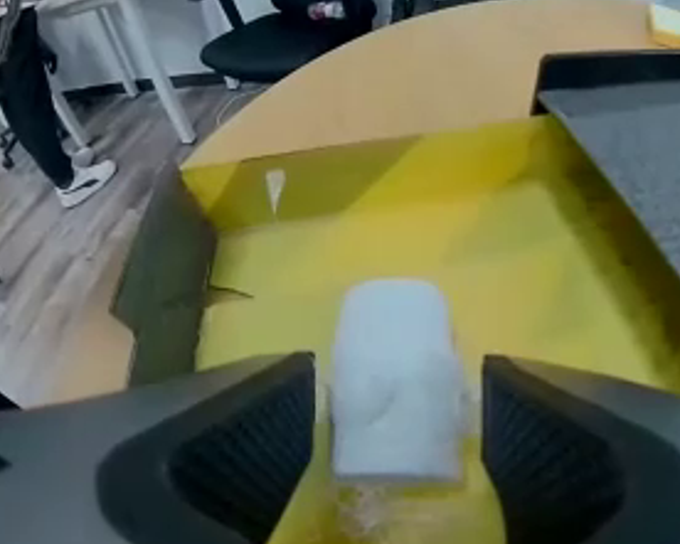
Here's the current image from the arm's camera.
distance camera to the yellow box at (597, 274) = 5.8 inches
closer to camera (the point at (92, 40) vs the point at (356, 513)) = the point at (356, 513)
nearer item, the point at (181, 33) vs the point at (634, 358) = the point at (634, 358)
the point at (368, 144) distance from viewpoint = 6.6 inches
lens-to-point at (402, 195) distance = 7.5 inches
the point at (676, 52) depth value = 4.8 inches
